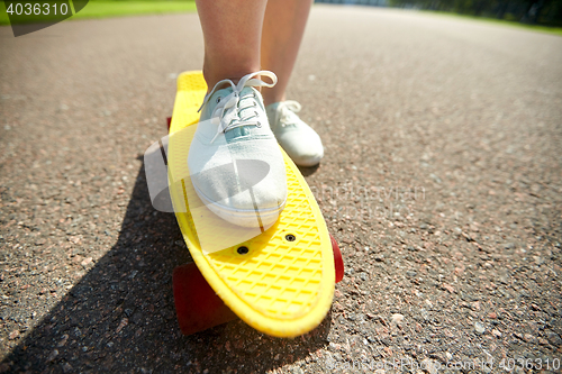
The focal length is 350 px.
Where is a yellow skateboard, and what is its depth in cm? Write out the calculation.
Location: (246, 260)
Edge pixels: (179, 78), (300, 334)
Size in pixels = √((300 − 179)² + (334 − 78)²) = 283 px
Physical size ≈ 32.3 cm
Distance from the camera = focal length × physical size ÷ size in pixels = 350 × 32.3 ÷ 283 = 39.9 cm
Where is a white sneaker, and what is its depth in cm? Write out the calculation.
Location: (238, 155)
Edge pixels: (229, 80), (246, 226)
Size in pixels = √((246 − 229)² + (226 − 80)²) = 147 px
Physical size ≈ 18.8 cm
Distance from the camera = focal length × physical size ÷ size in pixels = 350 × 18.8 ÷ 147 = 44.8 cm
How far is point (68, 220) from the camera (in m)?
0.565
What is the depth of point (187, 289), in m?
0.402
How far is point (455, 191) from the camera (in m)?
0.672
